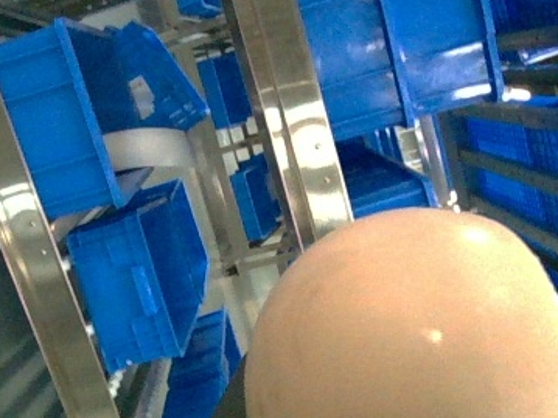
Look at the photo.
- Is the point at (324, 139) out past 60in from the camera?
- nope
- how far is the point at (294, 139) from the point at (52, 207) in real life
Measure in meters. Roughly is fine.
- approx. 0.47m
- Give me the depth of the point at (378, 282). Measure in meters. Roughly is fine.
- approx. 0.07m
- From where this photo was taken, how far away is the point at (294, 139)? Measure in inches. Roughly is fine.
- approx. 41in
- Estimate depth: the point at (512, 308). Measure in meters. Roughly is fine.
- approx. 0.07m
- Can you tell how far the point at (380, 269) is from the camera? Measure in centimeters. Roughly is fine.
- approx. 7cm
